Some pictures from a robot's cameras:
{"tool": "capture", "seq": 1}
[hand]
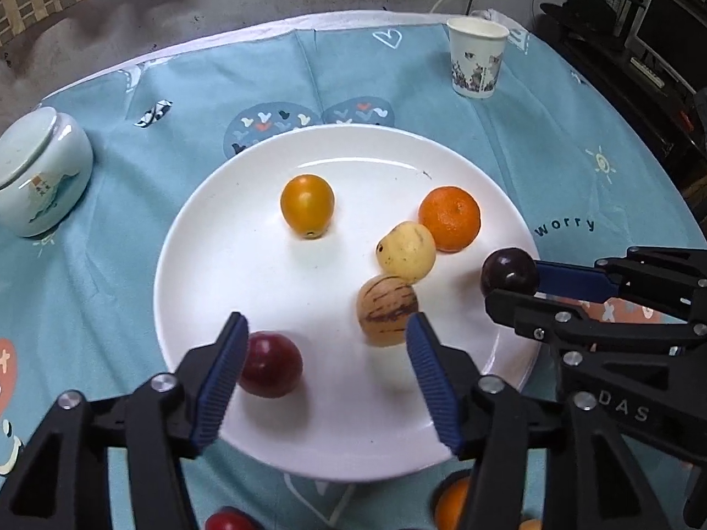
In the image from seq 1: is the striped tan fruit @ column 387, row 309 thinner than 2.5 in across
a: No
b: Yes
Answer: b
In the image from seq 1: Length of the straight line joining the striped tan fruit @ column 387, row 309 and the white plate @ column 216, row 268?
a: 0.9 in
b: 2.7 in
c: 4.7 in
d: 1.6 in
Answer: c
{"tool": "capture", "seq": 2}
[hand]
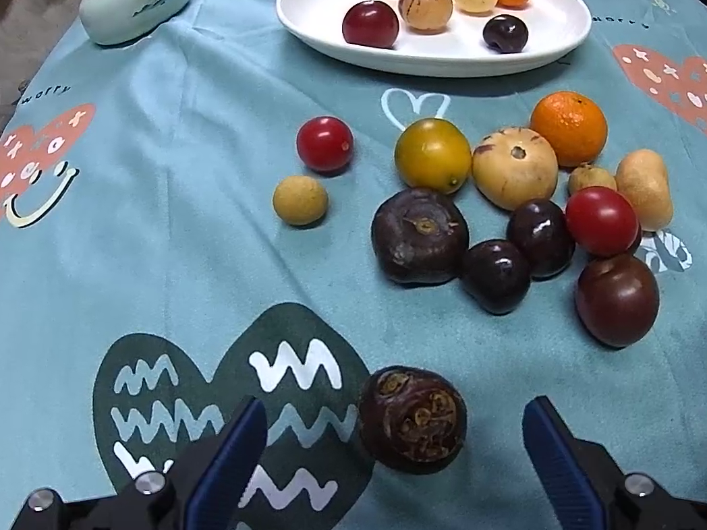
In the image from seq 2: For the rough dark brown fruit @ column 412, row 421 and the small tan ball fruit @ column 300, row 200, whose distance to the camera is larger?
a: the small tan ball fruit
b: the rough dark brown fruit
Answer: a
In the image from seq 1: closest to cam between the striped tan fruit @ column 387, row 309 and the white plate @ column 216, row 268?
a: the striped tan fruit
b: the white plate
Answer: a
